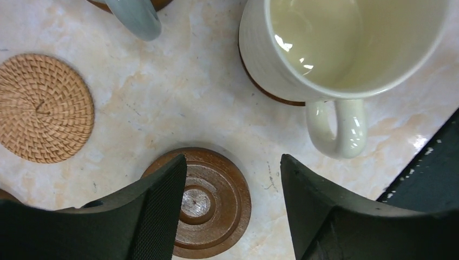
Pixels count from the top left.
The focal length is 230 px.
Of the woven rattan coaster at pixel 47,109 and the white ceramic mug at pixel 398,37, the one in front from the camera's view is the white ceramic mug.
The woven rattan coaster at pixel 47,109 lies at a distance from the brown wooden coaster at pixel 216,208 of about 178 mm.
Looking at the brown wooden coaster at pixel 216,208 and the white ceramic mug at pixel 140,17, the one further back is the brown wooden coaster.
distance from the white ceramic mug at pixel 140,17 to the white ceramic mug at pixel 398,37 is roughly 151 mm
